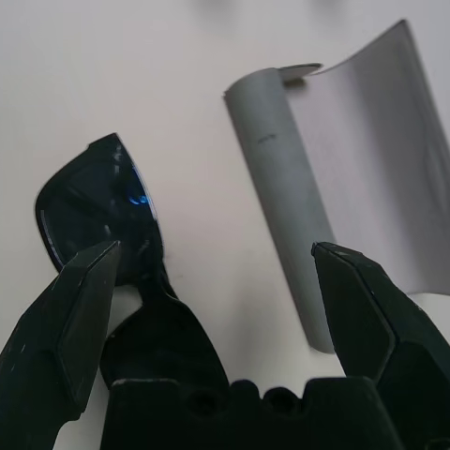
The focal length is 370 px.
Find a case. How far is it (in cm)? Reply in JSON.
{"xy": [351, 178], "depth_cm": 22.8}
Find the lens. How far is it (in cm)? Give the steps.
Pixel: (104, 202)
Edges: (44, 243), (149, 197)
Size in the image = √((149 − 44)² + (243 − 197)²) = 115 px
True size ≈ 5.1 cm
Distance from the camera = focal length × true size ÷ size in the image = 370 × 5.1 ÷ 115 = 16.4 cm
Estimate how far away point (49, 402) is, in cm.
7.8
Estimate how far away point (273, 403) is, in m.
0.06
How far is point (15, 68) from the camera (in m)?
0.17
